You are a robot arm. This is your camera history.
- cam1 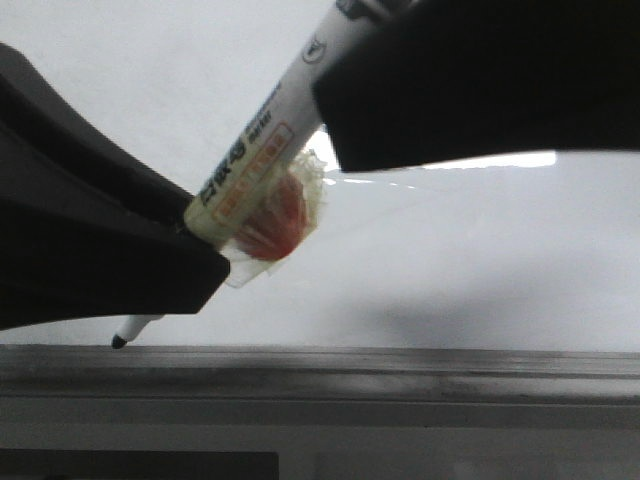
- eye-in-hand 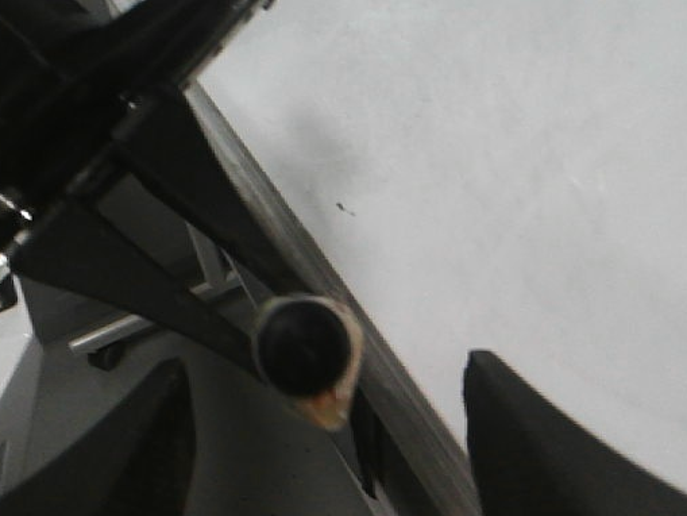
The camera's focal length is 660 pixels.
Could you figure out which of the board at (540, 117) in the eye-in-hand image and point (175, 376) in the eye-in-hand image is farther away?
board at (540, 117) in the eye-in-hand image
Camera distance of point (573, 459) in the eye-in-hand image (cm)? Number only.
8
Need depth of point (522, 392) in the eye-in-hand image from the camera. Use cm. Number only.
10
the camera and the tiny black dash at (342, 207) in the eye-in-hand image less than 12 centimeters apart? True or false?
false
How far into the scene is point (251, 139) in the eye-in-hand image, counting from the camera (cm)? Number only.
34
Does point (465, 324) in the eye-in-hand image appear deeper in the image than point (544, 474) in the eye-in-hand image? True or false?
true
